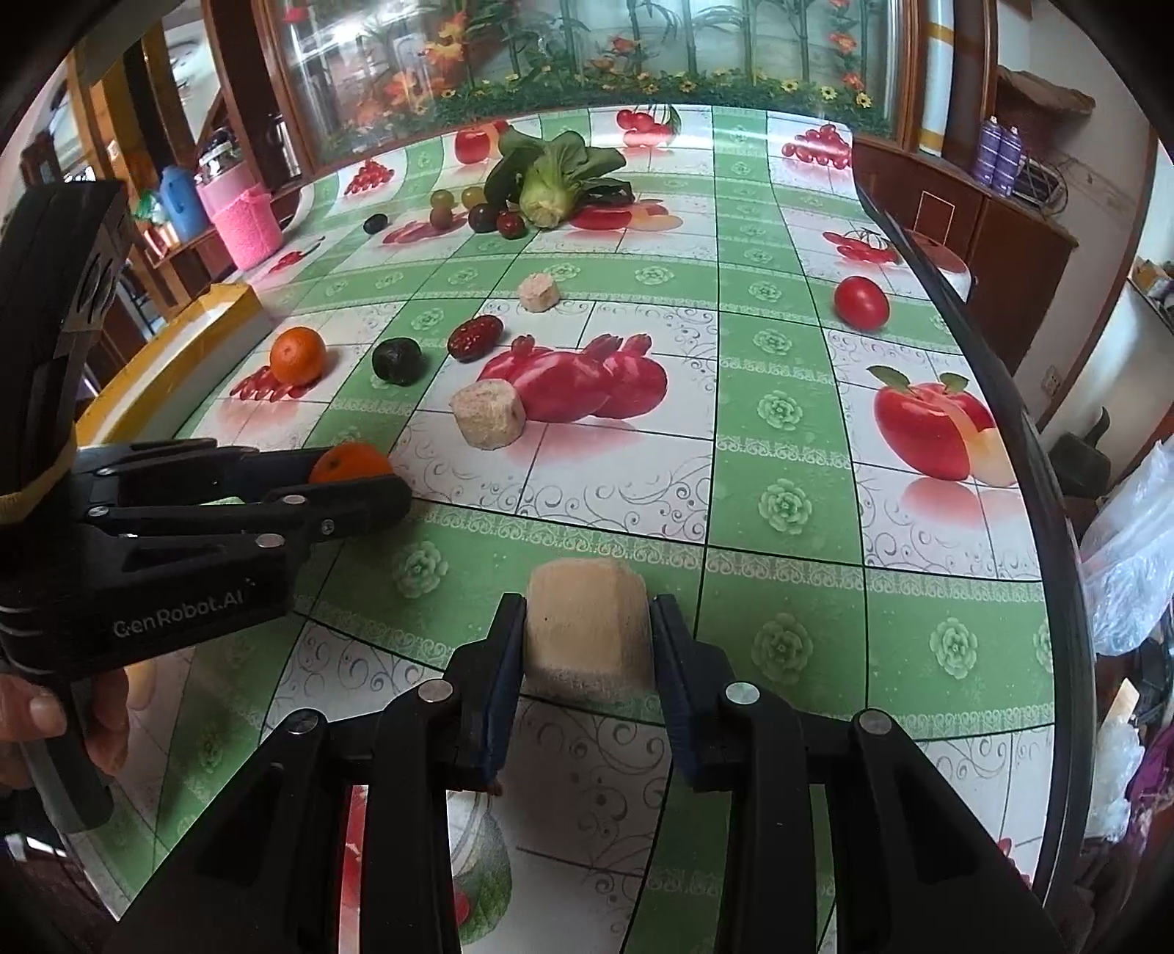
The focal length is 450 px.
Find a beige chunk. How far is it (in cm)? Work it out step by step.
Pixel: (588, 634)
Edges: (525, 631), (649, 628)
Apparent size = sqrt((649 - 525)**2 + (631 - 628)**2) = 124 px
Actual size ~ 3.0 cm
Depth = focal length * actual size / apparent size = 450 * 3.0 / 124 = 10.9 cm
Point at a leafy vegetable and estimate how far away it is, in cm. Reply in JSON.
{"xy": [544, 177], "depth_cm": 29.0}
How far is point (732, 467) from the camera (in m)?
0.16
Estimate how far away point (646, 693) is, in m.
0.11
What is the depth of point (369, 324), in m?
0.25
